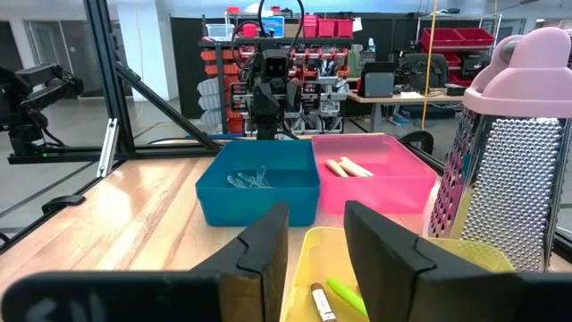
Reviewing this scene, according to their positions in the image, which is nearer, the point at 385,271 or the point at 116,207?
the point at 385,271

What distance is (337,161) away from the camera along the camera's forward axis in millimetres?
679

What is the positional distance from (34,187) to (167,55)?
2.326 metres

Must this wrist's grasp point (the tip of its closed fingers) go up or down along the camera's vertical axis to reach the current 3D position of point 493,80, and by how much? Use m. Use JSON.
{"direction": "up", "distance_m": 0.094}

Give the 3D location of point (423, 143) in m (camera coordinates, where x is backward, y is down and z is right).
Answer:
(-0.783, -0.056, 0.363)

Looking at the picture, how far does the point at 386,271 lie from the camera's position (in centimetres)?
7.1

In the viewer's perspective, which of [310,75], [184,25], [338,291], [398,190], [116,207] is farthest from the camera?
[184,25]

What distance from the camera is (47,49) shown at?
13.777ft

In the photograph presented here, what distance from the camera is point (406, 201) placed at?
1.515 ft

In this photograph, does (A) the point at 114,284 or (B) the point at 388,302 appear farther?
(B) the point at 388,302

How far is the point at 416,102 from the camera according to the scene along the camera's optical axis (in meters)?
2.283

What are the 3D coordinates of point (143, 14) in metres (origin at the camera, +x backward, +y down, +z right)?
(-3.763, -1.951, -1.901)

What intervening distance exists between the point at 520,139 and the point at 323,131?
6.727 feet

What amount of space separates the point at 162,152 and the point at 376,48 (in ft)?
12.376

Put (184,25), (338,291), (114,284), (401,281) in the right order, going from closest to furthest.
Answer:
(114,284)
(401,281)
(338,291)
(184,25)

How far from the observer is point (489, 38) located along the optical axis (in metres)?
3.777

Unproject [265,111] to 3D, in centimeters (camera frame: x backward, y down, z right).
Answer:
(-56.0, -10.1, -4.4)

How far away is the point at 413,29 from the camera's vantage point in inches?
152.02

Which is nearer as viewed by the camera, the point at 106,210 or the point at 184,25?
the point at 106,210

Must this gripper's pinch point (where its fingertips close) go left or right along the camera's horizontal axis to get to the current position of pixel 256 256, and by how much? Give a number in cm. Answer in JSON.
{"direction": "left", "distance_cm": 1.8}

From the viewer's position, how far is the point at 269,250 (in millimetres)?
67

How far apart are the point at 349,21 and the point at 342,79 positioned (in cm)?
40.2

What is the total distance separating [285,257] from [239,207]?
1.115ft

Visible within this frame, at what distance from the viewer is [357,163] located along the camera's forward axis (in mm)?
682

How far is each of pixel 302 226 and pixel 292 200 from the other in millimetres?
50

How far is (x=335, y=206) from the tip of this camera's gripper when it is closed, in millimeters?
362

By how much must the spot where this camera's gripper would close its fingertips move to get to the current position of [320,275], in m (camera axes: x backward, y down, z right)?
(-0.213, 0.105, 0.024)
